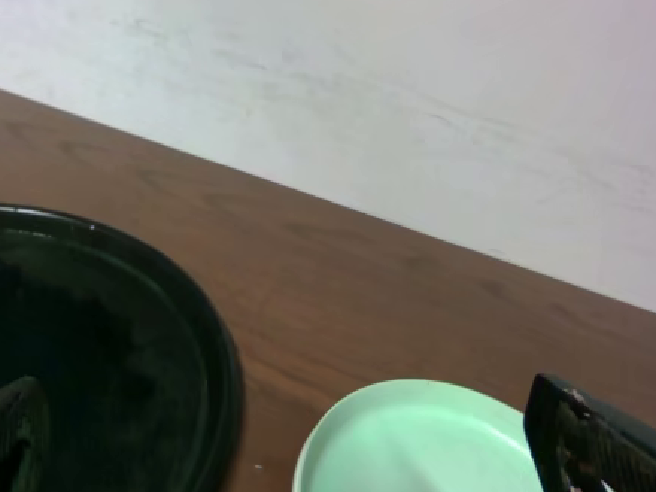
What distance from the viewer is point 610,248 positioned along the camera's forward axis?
1.900 ft

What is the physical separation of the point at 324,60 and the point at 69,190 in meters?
0.314

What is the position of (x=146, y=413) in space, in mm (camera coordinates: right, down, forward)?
(-108, 100, 279)

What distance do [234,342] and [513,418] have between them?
196 millimetres

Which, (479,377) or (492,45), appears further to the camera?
(492,45)

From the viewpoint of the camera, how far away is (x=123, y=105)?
630mm

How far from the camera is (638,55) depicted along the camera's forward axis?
0.498 m

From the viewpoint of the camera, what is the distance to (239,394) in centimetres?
31.2

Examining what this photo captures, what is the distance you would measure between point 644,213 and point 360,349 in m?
0.374

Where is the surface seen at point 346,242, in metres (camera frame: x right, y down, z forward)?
(0.019, -0.004, 0.544)

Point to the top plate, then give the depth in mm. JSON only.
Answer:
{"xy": [431, 452], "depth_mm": 316}

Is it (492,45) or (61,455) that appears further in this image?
(492,45)

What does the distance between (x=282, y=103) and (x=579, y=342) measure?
0.408 metres

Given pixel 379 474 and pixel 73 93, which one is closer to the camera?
pixel 379 474

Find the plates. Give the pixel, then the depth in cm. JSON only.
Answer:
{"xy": [303, 474], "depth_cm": 26.0}

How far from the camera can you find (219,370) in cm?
31.8

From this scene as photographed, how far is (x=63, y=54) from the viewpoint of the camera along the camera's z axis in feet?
2.025

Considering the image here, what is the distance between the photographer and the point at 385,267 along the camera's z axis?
20.40 inches

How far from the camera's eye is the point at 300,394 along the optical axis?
33.3 centimetres
